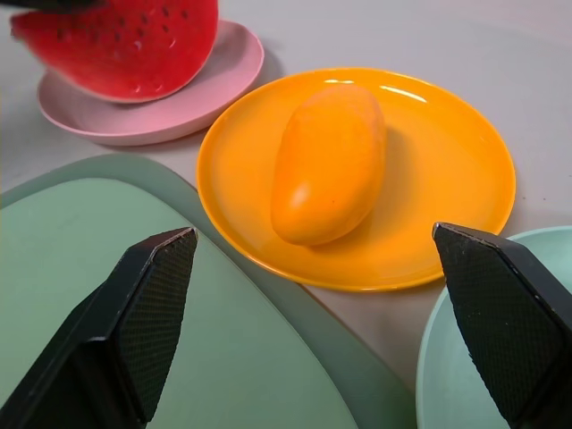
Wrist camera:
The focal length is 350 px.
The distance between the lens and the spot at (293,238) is 0.18 m.
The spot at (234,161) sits 0.24 m from the camera.
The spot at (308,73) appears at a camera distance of 0.28 m.
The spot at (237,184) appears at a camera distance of 0.23 m.
